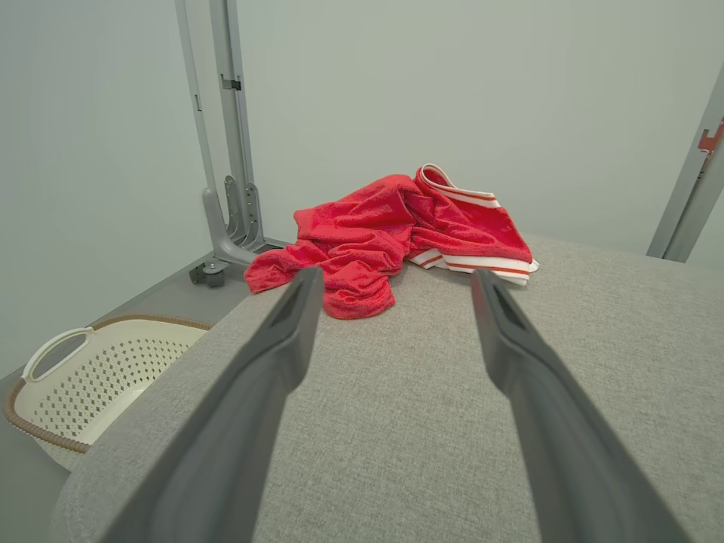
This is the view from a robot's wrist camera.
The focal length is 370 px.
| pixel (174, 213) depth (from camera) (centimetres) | 87.0 |
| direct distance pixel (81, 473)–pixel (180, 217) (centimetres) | 73.5 |
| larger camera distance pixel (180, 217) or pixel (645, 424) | pixel (180, 217) |
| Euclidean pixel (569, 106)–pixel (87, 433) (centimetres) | 102.4 |
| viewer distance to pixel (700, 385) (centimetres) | 25.6 |
